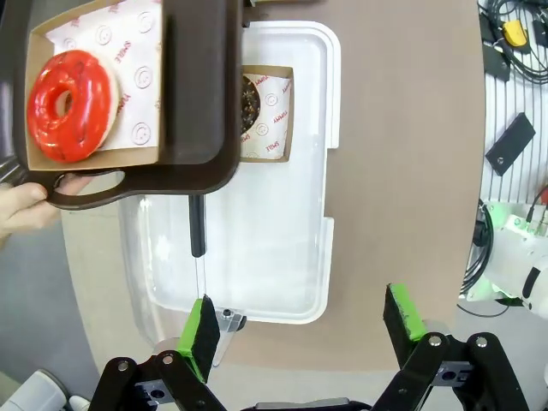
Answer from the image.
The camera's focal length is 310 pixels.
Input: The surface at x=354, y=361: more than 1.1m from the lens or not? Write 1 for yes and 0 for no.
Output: 0
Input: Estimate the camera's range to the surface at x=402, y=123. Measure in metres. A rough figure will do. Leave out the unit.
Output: 0.42
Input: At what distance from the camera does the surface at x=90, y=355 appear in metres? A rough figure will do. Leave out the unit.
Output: 1.76
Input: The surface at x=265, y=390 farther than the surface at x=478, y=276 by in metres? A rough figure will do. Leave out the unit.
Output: 0.76
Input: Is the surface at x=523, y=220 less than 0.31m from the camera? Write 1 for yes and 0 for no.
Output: 0
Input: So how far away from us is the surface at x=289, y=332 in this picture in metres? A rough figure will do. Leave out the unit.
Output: 0.52
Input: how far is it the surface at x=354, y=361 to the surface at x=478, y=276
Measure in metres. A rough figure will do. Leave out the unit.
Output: 0.33
